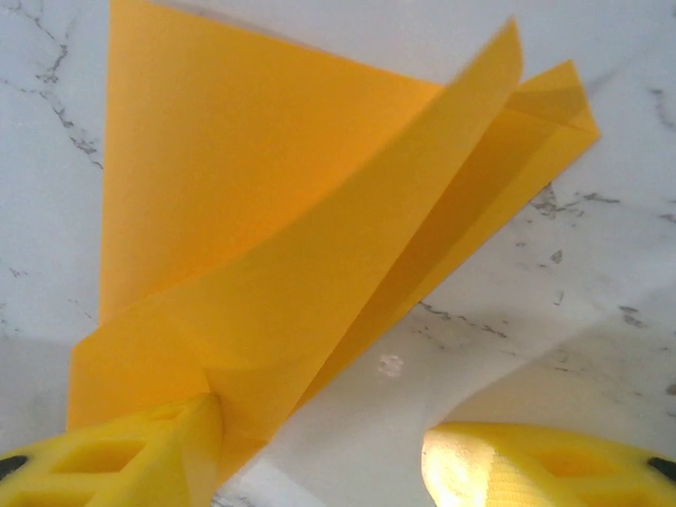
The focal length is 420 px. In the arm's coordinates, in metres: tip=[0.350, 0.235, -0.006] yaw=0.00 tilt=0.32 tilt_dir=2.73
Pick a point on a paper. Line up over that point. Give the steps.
Paper: at (294, 190)
Going straight down, the gripper lands at: (340, 417)
Offset right in the image ≈ -0.007 m
Offset up in the image ≈ 0.051 m
Image right, in the arm's axes = (cos(yaw), sin(yaw)) = (cos(0.00), sin(0.00)) = (1.000, 0.000)
Image up, in the arm's axes = (-sin(yaw), cos(yaw)) = (0.000, 1.000)
Move = offset right × image right + offset up × image up = -0.007 × (1.000, 0.000) + 0.051 × (0.000, 1.000) = (-0.007, 0.051) m
New position = tip + move = (0.350, 0.235) + (-0.007, 0.051) = (0.343, 0.286) m
Length of the move = √((-0.007)² + 0.051²) = 0.051 m
Lined up before moving (within 0.02 m)? 0.051 ≥ 0.02, so no
